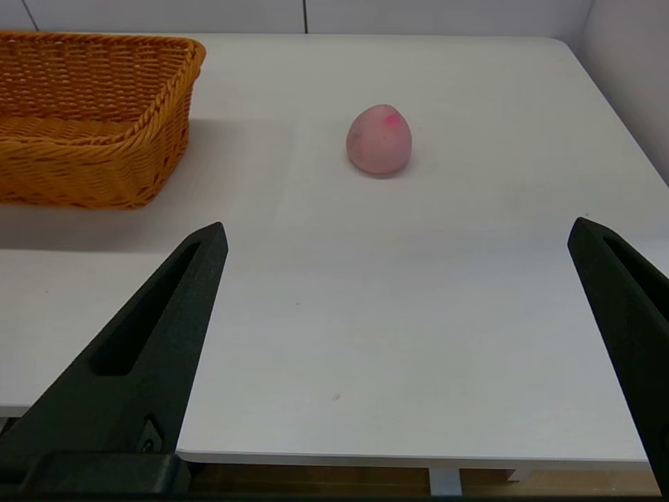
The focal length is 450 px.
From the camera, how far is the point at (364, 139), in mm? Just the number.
392
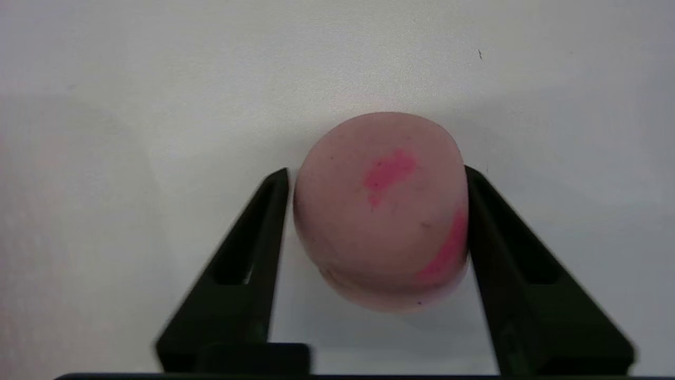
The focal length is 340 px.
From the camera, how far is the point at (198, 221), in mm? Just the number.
186
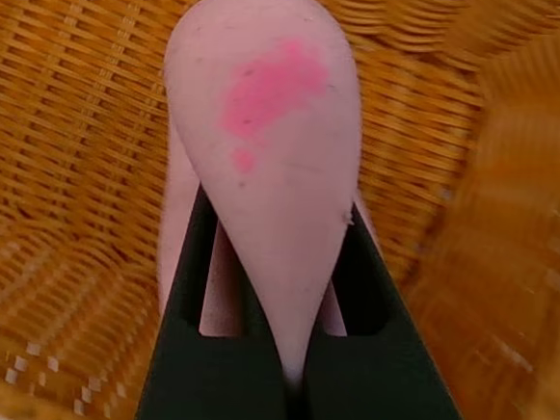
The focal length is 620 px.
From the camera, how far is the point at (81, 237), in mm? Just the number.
286
